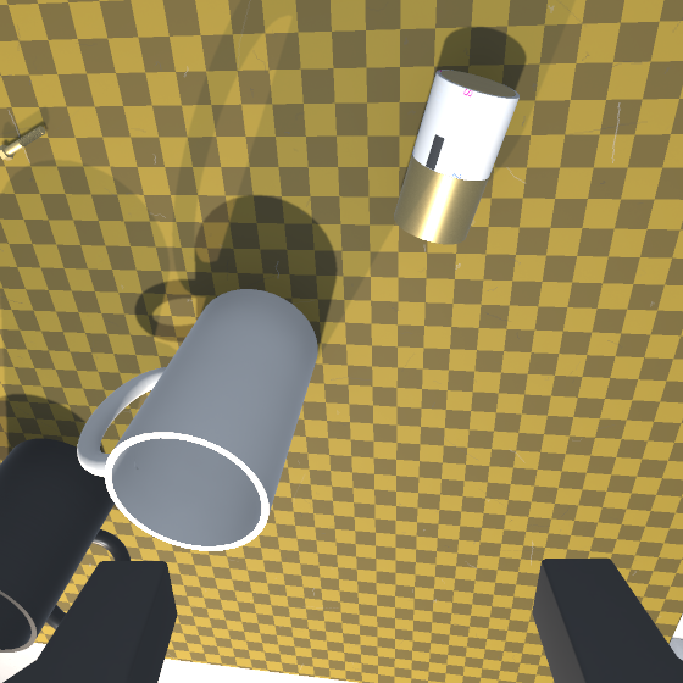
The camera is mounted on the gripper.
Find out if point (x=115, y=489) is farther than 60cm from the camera No.
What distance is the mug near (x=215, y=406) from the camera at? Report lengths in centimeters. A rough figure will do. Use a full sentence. The z-distance from the camera to the mug near (x=215, y=406) is 24cm.
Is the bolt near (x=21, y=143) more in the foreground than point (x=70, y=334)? Yes.
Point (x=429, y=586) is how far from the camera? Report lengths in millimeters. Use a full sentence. The depth of point (x=429, y=586) is 434mm.
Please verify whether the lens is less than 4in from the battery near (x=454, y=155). No.
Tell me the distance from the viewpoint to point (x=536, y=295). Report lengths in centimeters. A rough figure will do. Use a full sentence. Point (x=536, y=295) is at a depth of 30cm.
